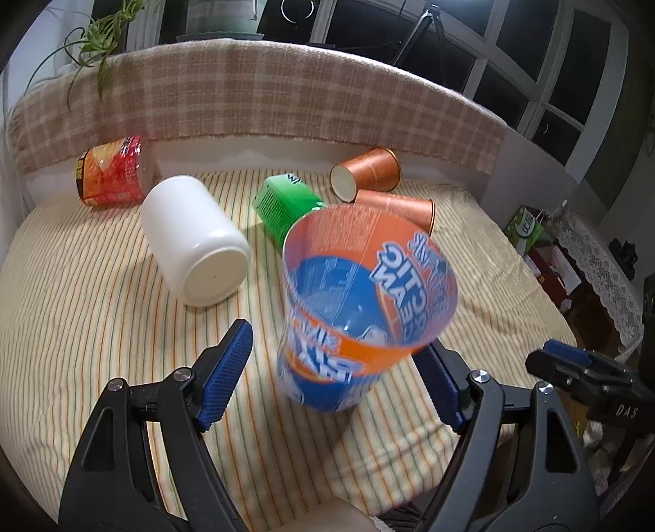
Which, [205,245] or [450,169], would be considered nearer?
[205,245]

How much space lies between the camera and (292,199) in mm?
216

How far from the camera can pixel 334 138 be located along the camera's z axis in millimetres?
334

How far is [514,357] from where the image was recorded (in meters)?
0.212

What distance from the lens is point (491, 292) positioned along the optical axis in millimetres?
276

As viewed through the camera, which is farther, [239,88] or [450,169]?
[450,169]

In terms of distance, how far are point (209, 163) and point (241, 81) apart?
0.125 metres

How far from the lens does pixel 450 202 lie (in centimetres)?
40.4

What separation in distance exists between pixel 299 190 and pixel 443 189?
33.9 cm

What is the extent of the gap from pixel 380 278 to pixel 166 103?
319mm

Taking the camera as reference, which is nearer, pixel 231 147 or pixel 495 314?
pixel 495 314

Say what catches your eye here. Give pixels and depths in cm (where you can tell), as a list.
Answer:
- orange-and-blue plastic cup (360,311)
- red-orange cup (111,172)
- white cup (197,242): 14.8 cm
- plaid-covered backrest (262,94): 25.9 cm

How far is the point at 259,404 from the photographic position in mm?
146

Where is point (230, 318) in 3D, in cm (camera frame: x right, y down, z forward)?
(-7.8, 4.8, 18.6)

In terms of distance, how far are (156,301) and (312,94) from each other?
0.972ft

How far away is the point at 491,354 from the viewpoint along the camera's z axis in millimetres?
212

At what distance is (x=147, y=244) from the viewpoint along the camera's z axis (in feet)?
0.696

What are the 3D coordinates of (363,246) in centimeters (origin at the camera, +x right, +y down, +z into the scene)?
(1.6, -0.6, 11.1)
